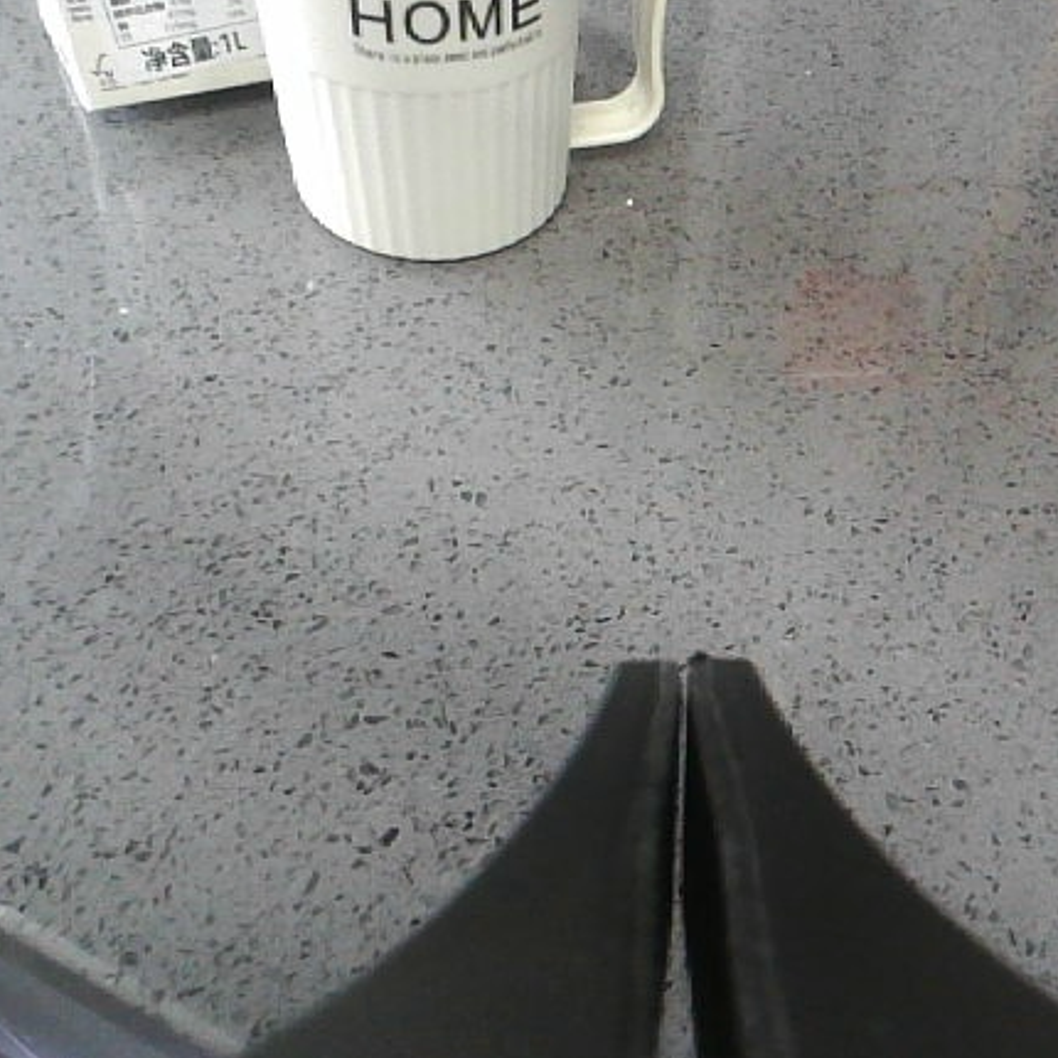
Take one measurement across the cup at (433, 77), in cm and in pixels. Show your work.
True size ≈ 11.2 cm
Endpoints: (271, 77), (663, 77)
Size in pixels = 663 - 271 = 392 px
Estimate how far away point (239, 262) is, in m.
0.320
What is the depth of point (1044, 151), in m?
0.396
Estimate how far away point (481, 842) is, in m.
0.228
